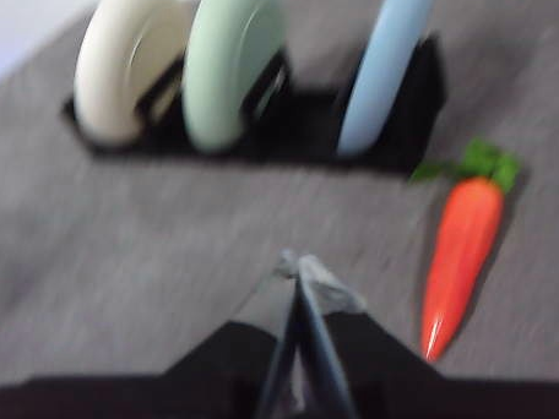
Question: Compute the lateral displacement of the carrot at (459,257) from the center of the fingertips. Answer in metres. No need to be exact.
Answer: That's 0.11 meters to the right.

Question: From the fingertips, how far forward (along the gripper axis) is the carrot at (459,257), in metres? No need to be exact.
Answer: 0.22 meters from the fingertips.

